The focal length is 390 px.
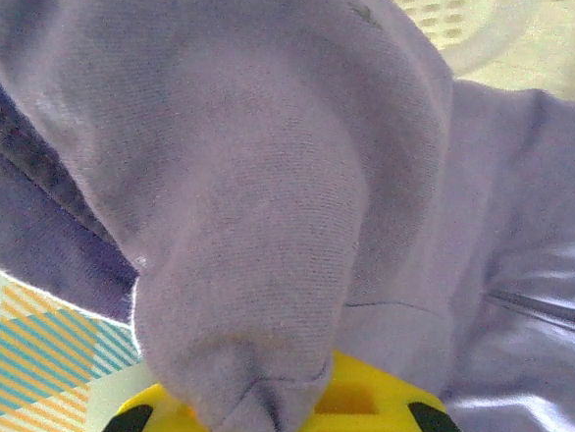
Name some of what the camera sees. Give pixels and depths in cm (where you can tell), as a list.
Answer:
- lavender t-shirt (262,176)
- basket (457,18): 25.9 cm

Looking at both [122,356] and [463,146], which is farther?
[122,356]

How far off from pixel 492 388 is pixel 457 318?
50 mm

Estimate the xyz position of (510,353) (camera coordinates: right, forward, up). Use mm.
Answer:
(142, 247, -88)

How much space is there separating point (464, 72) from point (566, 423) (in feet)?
0.740

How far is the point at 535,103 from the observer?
0.238 metres

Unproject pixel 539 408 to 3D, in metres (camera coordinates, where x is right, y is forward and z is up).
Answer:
(0.153, 0.237, -0.118)

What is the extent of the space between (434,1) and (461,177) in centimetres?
12.5

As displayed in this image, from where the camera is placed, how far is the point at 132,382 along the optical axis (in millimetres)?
424

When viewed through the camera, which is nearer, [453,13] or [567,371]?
[567,371]

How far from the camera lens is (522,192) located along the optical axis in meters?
0.243

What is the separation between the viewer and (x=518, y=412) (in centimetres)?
24.5

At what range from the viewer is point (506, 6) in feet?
0.810

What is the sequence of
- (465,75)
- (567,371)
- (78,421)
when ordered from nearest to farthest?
(567,371)
(465,75)
(78,421)

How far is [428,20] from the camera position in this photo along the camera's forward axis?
0.268m

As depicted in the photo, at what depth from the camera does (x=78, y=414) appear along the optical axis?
0.374 meters

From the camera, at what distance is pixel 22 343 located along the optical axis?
310 mm

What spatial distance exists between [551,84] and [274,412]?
26.2 cm
